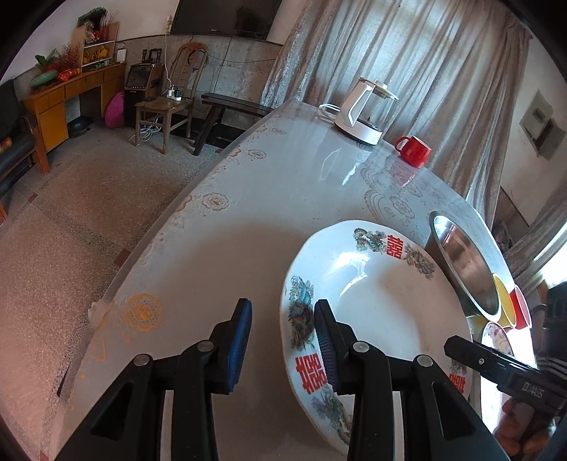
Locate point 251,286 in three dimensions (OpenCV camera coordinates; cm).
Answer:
(-2.2, 2.8, 15.7)

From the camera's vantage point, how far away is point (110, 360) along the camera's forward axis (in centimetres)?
8.9

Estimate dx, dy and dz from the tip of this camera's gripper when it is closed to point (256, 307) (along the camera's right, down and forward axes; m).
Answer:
(-0.017, 0.007, 0.017)

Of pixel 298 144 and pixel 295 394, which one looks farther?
pixel 298 144

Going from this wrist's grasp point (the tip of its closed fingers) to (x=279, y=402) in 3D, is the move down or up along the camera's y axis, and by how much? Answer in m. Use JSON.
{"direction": "down", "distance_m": 0.061}

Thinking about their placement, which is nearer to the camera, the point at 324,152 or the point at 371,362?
the point at 371,362

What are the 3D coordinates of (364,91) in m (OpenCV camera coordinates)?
(0.190, -0.356, 0.376)

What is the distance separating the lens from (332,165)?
33.5 centimetres

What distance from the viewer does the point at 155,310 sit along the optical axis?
4.79 inches

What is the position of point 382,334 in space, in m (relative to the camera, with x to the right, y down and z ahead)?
(0.082, 0.071, 0.154)

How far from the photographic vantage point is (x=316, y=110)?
22.89 inches

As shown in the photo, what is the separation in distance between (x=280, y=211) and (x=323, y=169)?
141mm

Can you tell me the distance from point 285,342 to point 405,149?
708 millimetres

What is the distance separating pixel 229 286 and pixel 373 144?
545mm

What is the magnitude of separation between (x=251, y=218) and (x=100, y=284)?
3.475 ft

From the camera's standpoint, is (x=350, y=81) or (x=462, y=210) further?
(x=350, y=81)

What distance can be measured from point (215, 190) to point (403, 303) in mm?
216

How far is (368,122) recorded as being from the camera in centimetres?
45.9

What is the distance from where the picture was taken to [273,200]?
226 mm

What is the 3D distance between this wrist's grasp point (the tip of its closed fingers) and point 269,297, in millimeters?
27

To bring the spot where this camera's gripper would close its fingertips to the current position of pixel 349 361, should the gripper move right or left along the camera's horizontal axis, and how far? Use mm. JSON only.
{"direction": "right", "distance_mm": 26}

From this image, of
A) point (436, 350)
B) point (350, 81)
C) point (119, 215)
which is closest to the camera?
point (436, 350)

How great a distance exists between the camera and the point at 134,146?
4.820ft

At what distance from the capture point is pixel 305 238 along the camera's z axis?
20.4cm

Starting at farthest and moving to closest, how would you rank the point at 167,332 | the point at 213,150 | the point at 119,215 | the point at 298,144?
1. the point at 213,150
2. the point at 119,215
3. the point at 298,144
4. the point at 167,332

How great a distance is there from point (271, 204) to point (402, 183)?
0.353 meters

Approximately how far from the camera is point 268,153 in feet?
0.955
